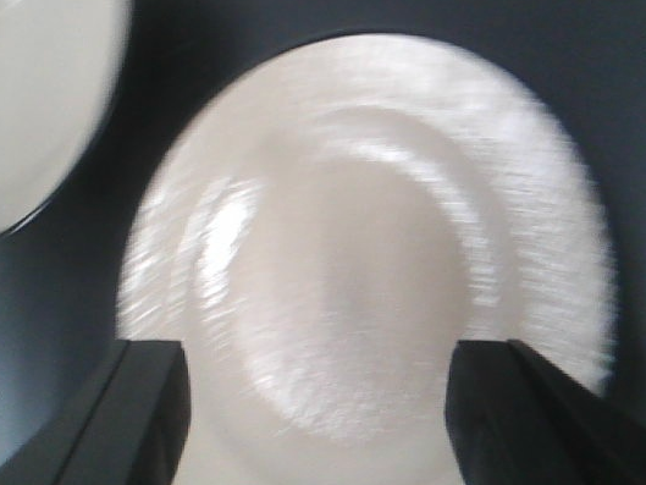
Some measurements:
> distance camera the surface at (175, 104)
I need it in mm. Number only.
355
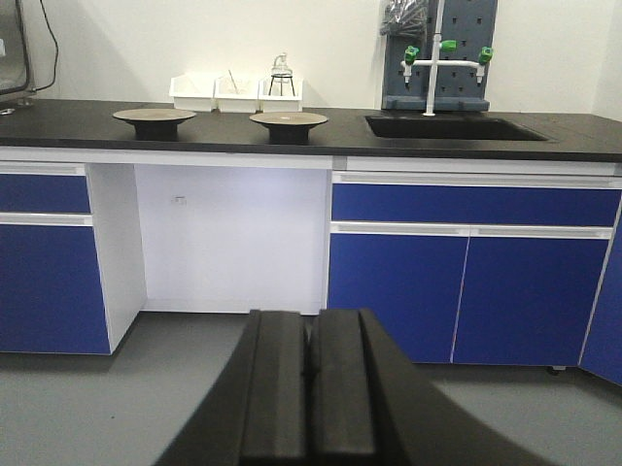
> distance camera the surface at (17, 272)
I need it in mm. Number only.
1414
